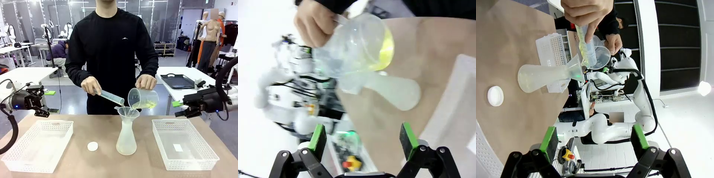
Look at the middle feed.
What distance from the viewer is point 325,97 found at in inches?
78.54

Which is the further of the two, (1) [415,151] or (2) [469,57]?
(2) [469,57]

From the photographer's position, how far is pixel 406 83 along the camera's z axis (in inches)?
14.43

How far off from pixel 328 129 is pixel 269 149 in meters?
2.77

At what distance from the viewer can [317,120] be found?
85.0 centimetres

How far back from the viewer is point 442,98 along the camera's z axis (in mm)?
310

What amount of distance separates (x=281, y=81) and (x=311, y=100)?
70.97 inches

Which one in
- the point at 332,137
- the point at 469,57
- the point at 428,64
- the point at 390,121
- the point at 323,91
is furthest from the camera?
the point at 323,91

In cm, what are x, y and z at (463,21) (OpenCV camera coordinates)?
(32.7, -21.4, 27.8)

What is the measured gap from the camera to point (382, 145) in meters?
0.46

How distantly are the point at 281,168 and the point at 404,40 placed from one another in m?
0.57

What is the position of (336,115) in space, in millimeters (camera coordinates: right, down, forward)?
(-454, 517, 2767)

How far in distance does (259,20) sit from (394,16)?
361.2 cm

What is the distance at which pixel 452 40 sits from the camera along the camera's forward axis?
31.4cm

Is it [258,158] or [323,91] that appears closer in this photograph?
[323,91]

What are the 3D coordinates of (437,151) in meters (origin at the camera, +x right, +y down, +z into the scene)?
(0.062, 0.047, 0.084)

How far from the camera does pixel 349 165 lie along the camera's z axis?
2.292 feet

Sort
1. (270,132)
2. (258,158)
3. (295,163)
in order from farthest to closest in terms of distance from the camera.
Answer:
(270,132)
(258,158)
(295,163)

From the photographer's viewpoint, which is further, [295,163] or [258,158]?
[258,158]

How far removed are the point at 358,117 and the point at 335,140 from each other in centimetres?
41.7

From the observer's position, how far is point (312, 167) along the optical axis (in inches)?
3.01

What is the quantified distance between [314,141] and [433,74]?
374 millimetres

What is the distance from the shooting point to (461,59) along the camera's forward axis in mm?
278
